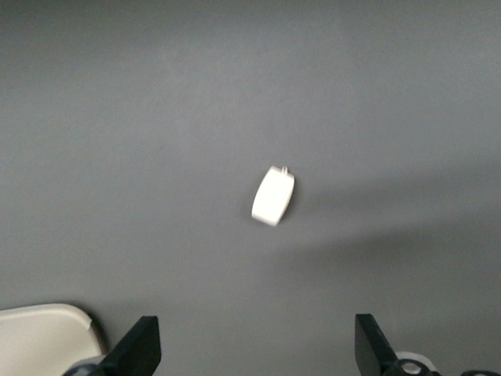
For the TCP to aim directly at the bun, the required in-plane correction is 5 millimeters to the right and 58 millimeters up.
The along-axis distance from the fingertips to the bun works out to 242 millimeters.
